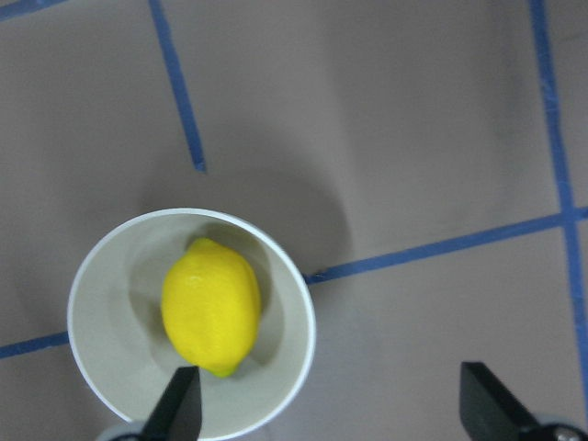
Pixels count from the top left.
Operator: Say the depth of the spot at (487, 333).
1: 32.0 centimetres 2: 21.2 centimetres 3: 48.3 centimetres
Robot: 1
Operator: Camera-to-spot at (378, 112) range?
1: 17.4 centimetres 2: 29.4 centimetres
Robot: 2
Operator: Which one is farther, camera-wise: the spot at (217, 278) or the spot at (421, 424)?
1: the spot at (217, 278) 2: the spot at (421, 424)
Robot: 2
